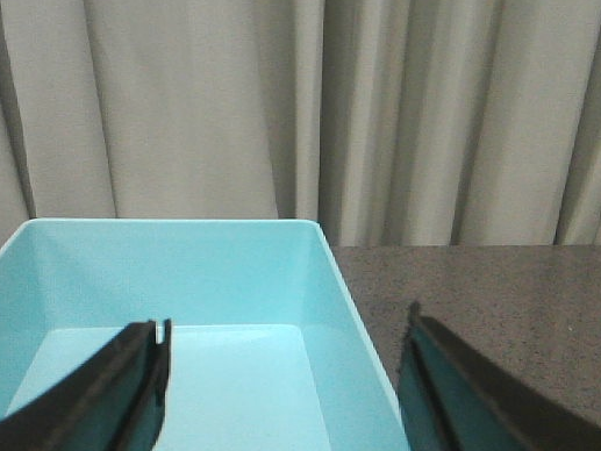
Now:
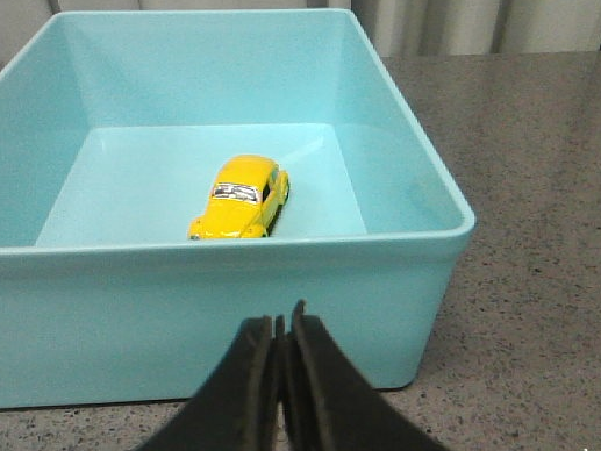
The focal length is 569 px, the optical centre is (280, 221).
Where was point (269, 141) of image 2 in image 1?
[234, 346]
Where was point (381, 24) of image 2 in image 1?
[347, 215]
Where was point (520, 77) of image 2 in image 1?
[481, 272]
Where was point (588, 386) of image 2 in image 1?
out of view
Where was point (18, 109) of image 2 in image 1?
out of view
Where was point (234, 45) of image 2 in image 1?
[202, 252]
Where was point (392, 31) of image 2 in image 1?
[357, 220]
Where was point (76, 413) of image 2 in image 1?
out of view
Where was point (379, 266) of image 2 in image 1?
out of view
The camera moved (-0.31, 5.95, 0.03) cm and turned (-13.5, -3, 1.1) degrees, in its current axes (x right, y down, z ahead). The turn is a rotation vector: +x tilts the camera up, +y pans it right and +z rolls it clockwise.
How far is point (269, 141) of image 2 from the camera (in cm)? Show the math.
In image 1: (234, 346)
Lens distortion: small
Corrected for the turn = (234, 346) rotated by (13.5, 3, -1.1) degrees = (266, 210)
Shift in y = 210 - 141 = 69 px
Pixels from centre = 210 - 221 = -11 px
Depth = (focal length * move down - pixels from centre * move ahead) / shift = (569 * 5.95 - (-11) * 0.03) / 69 = (3385.55 - (-0.33)) / 69 = 3385.88 / 69 = 49.1 cm
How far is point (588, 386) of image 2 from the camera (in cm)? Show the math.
In image 1: out of view, so can't triangulate
Depth by eye ≈ 28.2 cm
